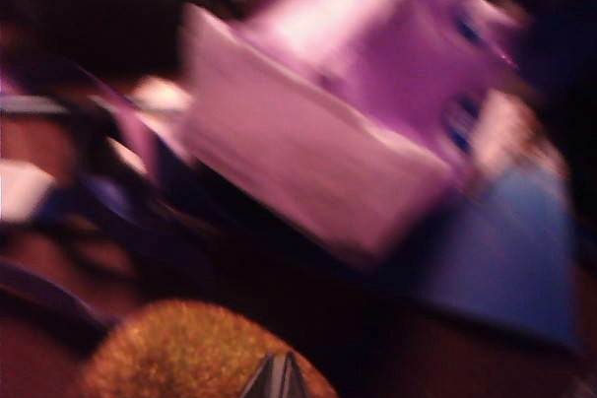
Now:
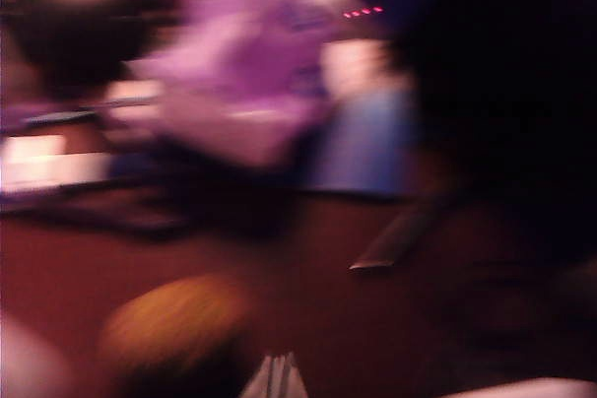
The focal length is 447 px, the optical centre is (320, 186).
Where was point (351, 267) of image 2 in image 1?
out of view
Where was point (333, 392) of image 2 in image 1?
out of view
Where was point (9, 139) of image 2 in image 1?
out of view
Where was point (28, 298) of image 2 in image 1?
out of view
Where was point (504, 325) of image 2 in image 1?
out of view
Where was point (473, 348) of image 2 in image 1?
out of view
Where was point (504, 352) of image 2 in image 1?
out of view
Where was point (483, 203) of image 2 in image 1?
out of view
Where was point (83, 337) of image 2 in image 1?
out of view
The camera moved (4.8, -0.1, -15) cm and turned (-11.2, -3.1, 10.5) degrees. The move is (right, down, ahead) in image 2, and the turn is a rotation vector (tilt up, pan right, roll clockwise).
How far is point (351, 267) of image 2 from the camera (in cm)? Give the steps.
Same point in image 1: out of view, so can't triangulate
Depth ~ 31.6 cm
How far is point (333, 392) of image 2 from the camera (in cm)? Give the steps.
Same point in image 1: out of view, so can't triangulate
Depth ~ 27.7 cm
